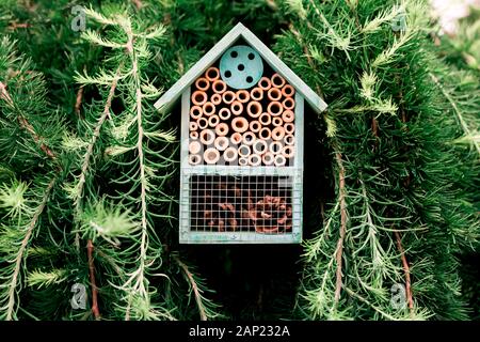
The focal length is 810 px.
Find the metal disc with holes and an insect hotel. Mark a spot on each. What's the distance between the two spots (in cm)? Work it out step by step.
Metal disc with holes: pixel (241, 66), depth ~ 96.0 cm
Insect hotel: pixel (240, 143), depth ~ 97.5 cm
Difference across the image ~ 9.0 cm
Depth difference = 97.5 - 96.0 = 1.5 cm
Total distance = sqrt(difference across the image**2 + depth difference**2) = sqrt(9.0**2 + 1.5**2) = 9.1 cm
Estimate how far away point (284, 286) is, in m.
1.061
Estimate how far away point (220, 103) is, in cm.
96.2
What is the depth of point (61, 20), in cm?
108.4
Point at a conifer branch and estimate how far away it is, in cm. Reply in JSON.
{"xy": [92, 149], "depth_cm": 90.1}
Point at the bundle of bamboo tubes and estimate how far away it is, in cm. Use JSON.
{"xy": [242, 122], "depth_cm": 95.8}
